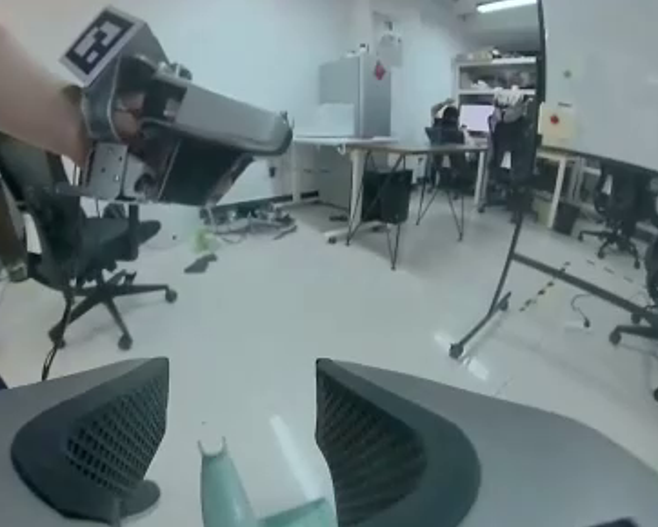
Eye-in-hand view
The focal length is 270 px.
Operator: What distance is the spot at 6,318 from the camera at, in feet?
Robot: 3.3 feet
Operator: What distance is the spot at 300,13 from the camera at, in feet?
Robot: 8.1 feet
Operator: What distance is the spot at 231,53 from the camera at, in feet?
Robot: 7.4 feet
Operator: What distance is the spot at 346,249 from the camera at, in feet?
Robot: 7.7 feet
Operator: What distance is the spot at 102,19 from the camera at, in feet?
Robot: 0.4 feet
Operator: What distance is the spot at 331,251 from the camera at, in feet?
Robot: 7.6 feet
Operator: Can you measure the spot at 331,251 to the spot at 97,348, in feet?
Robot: 5.9 feet
